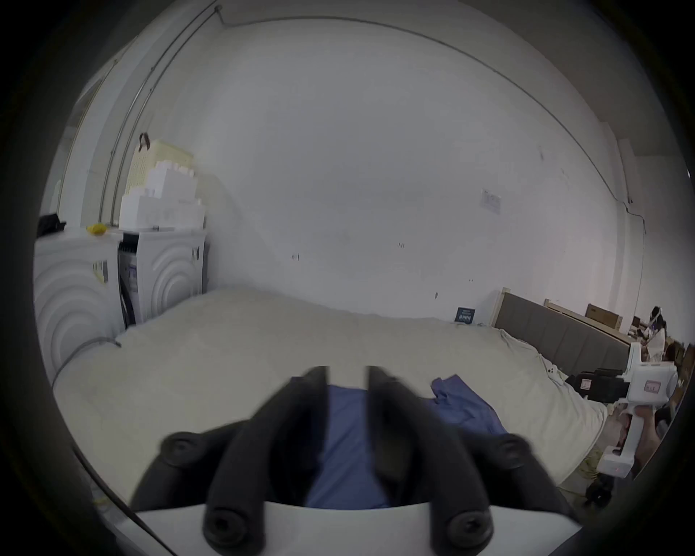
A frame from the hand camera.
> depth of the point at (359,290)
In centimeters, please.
The depth is 132.1 cm.
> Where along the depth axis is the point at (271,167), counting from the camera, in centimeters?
That's 113.8 cm.
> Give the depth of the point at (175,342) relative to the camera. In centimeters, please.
Close to 50.0 cm.
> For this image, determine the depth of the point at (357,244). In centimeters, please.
Roughly 126.8 cm from the viewpoint.
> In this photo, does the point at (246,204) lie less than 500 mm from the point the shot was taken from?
No
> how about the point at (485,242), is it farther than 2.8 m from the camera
No
